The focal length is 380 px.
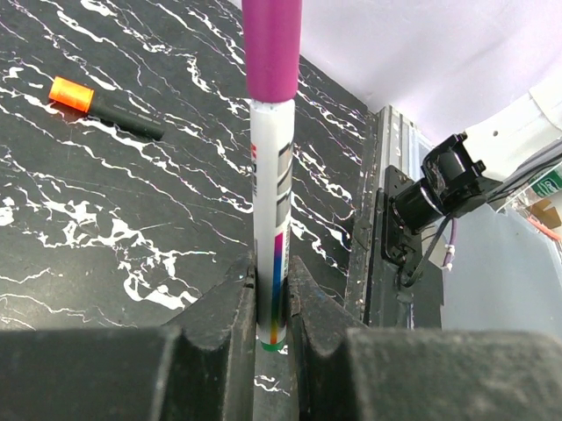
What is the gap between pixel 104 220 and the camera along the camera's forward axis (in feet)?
1.040

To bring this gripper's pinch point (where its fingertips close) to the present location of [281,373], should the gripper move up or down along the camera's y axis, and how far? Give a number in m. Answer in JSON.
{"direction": "down", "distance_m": 0.125}

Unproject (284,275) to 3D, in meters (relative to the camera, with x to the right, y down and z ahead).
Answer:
(0.001, 0.020, 0.117)

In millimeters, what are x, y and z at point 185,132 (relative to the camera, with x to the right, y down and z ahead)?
(-106, -86, 422)

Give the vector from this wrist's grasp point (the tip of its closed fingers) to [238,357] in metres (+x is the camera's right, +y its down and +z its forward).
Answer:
(-0.005, 0.010, -0.075)

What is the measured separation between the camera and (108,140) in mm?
360

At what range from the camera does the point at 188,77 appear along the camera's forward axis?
0.476 meters

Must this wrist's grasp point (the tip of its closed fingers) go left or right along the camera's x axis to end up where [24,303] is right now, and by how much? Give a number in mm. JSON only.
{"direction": "left", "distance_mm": 171}

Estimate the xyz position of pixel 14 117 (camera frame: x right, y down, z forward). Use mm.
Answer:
(-228, -80, 319)

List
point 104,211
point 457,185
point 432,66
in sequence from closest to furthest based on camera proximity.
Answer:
point 104,211
point 457,185
point 432,66

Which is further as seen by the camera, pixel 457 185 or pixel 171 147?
pixel 457 185

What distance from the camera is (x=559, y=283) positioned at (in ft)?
2.602

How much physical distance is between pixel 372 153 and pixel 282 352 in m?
0.400

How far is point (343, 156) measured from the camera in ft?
1.917

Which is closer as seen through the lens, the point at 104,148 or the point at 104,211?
the point at 104,211

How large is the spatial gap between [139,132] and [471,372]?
0.396 m

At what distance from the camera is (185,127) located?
1.400 ft

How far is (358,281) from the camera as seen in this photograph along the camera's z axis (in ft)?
1.498

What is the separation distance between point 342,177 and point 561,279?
609mm

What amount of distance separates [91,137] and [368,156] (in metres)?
0.423

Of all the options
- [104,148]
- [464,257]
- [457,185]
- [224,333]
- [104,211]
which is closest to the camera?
[224,333]

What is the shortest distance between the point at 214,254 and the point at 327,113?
0.358 meters

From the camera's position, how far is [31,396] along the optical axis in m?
0.030

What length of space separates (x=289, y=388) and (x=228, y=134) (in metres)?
0.290

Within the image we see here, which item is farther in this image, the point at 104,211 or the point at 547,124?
the point at 547,124

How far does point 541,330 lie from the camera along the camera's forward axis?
25.33 inches

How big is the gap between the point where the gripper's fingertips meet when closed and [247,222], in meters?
0.257
